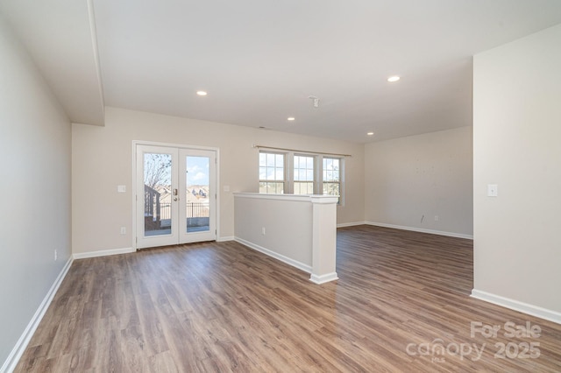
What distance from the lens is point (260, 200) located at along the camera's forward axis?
179 inches

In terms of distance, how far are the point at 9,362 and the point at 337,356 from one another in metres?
2.08

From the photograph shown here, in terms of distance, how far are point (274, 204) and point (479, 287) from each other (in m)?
2.70

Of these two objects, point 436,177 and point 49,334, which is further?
point 436,177

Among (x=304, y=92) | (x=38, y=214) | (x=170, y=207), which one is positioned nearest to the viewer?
(x=38, y=214)

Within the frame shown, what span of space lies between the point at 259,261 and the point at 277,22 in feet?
10.2

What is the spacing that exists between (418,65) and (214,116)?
3412mm

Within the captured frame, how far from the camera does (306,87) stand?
3496 mm

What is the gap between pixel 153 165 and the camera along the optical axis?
470 cm

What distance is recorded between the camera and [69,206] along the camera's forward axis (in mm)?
3854

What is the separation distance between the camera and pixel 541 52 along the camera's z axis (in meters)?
2.23

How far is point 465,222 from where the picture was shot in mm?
5777

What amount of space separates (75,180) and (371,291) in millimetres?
4553

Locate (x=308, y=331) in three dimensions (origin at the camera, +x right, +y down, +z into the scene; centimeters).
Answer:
(22, 114, 203)

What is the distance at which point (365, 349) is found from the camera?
1799mm

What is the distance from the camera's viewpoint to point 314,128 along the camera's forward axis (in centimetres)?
593

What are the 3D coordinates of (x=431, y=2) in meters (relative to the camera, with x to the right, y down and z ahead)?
(1.09, -1.33, 1.86)

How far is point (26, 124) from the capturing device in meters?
2.01

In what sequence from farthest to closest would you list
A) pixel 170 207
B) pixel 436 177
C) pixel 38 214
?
pixel 436 177 > pixel 170 207 > pixel 38 214

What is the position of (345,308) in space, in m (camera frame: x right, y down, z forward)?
(0.61, 1.15, 2.42)

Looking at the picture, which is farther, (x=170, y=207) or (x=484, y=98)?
(x=170, y=207)

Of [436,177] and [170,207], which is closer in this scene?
[170,207]

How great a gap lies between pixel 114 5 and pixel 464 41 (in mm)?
2940
